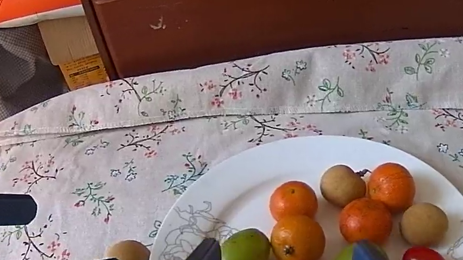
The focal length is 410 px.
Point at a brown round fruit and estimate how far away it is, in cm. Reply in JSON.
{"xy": [424, 222], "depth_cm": 22.3}
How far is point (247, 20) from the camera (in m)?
0.351
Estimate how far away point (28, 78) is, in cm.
50.7
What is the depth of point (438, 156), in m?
0.303
